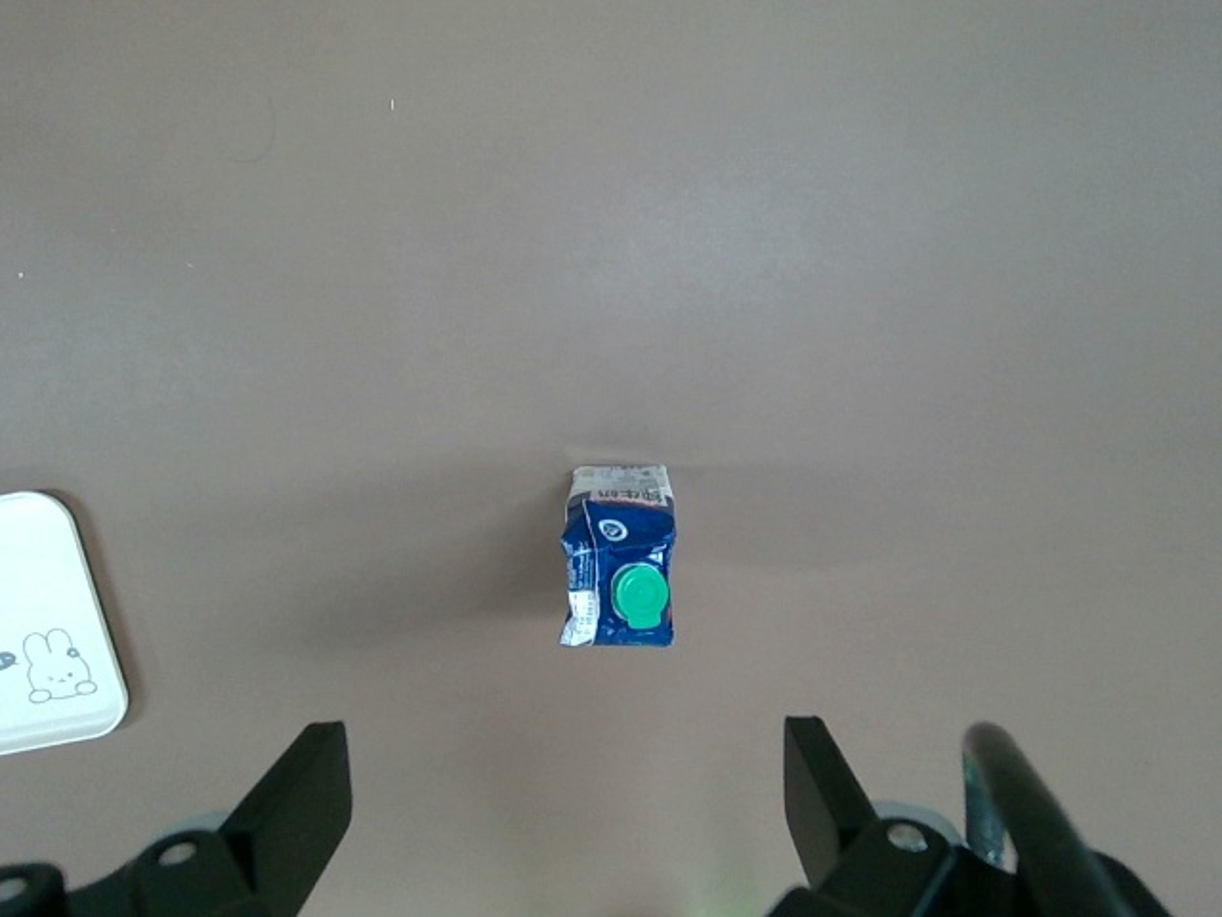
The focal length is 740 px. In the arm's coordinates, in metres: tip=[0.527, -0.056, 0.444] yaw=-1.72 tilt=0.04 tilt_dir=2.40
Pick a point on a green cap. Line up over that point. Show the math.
Green cap: at (638, 587)
Where the gripper would land: (609, 452)
Offset right in the picture ≈ 0.019 m
Offset up in the picture ≈ -0.049 m
Picture right, in the arm's axes = (cos(yaw), sin(yaw)) = (cos(-1.72), sin(-1.72)) = (-0.149, -0.989)
Picture up, in the arm's axes = (-sin(yaw), cos(yaw)) = (0.989, -0.149)
Move = offset right · picture right + offset up · picture up = 0.019 · (-0.149, -0.989) + (-0.049) · (0.989, -0.149) = (-0.051, -0.011) m
Goal = tip + move = (0.527, -0.056) + (-0.051, -0.011) = (0.476, -0.067) m
Distance to move = √((-0.051)² + (-0.011)²) = 0.052 m
Already lined up (within 0.02 m)? 0.052 ≥ 0.02, so no
